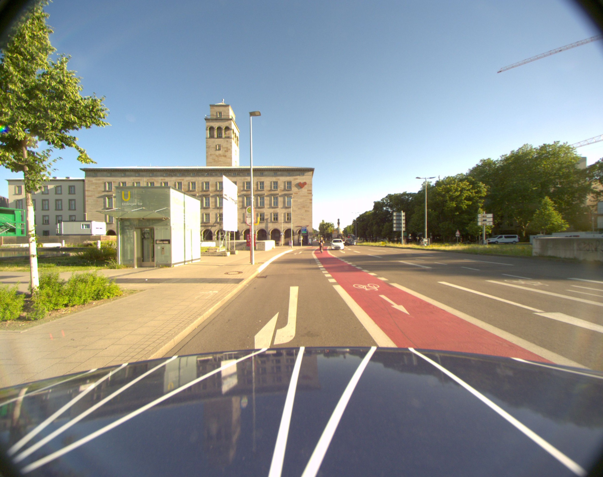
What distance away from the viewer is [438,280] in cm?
778

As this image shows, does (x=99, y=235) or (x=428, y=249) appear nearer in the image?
(x=428, y=249)

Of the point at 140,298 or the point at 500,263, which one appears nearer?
the point at 140,298

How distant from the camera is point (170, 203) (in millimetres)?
11102

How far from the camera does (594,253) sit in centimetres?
970

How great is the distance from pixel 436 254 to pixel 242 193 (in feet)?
159

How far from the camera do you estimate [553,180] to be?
5136 cm

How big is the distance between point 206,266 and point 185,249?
5.55 ft

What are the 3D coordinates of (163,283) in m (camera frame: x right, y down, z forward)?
(-5.09, 1.54, 7.74)

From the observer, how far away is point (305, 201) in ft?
183

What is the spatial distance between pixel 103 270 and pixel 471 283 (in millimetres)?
16020

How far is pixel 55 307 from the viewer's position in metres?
4.36

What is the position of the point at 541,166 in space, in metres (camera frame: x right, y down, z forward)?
(58.13, -17.93, 51.51)

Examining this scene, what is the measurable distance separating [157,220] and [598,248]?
820 inches

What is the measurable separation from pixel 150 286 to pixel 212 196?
53.1m

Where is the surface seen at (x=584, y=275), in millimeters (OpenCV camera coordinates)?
(10453, 1289, 7869)

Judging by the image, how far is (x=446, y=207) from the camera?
1953 inches

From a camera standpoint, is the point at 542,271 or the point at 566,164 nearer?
the point at 542,271

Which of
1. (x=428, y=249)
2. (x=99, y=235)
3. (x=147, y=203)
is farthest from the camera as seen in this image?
(x=99, y=235)

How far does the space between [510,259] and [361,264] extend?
914cm

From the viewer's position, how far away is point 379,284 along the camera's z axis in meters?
7.47

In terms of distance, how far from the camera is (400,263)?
1275 cm

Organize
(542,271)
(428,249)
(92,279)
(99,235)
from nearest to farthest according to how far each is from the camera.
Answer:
(92,279), (542,271), (428,249), (99,235)
